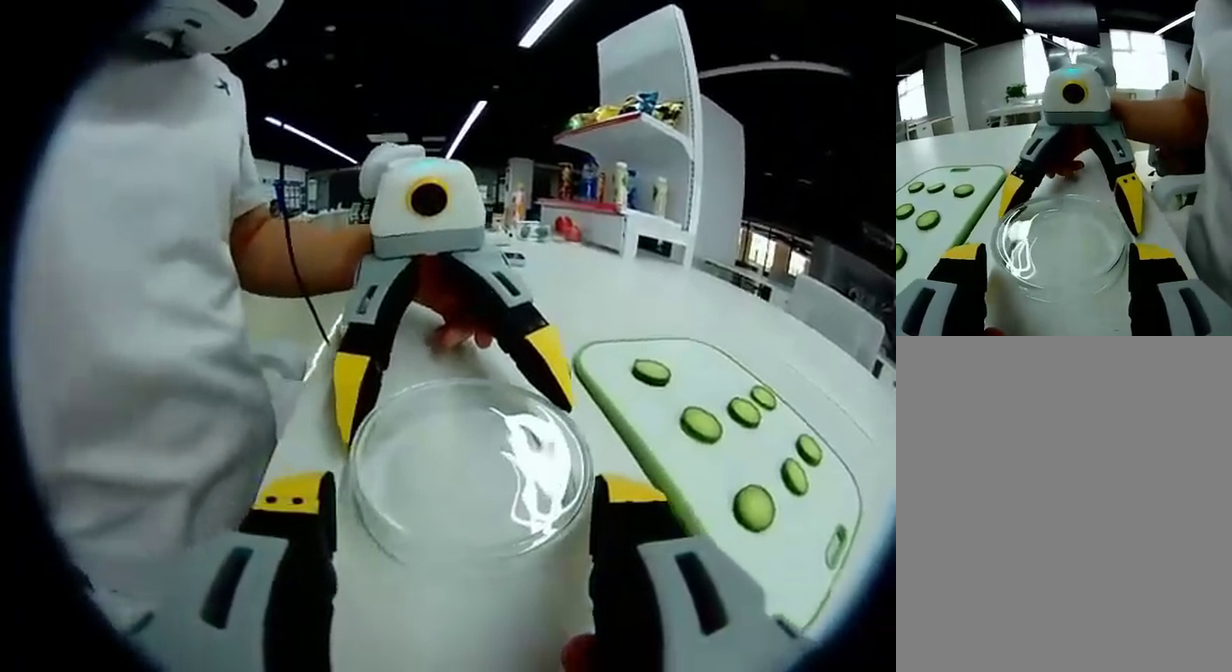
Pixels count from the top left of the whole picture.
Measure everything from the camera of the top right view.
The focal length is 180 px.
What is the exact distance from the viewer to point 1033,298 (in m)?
0.094

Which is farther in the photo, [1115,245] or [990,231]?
[990,231]

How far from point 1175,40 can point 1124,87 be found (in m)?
2.291

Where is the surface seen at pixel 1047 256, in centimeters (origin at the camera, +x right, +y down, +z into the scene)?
(-1.3, 7.0, 12.9)

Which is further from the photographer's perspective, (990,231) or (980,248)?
(990,231)

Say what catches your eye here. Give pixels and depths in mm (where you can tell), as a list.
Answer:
- clear round petri dish (1061, 243)
- light green board (954, 205): 184 mm

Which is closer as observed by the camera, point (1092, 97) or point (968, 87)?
point (1092, 97)

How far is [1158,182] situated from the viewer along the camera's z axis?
401 mm

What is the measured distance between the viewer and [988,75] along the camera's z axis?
4.003m

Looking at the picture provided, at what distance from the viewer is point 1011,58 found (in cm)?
383.9

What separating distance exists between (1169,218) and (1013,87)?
2.904 meters

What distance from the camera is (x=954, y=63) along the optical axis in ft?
10.636

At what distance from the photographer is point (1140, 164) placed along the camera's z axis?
2053 mm

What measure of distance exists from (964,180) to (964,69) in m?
5.346

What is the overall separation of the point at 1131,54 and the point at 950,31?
172.16 inches

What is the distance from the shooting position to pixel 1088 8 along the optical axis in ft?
2.514

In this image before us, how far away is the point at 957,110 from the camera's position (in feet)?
11.825

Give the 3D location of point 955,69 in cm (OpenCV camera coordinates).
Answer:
(-267.4, -241.7, 332.2)
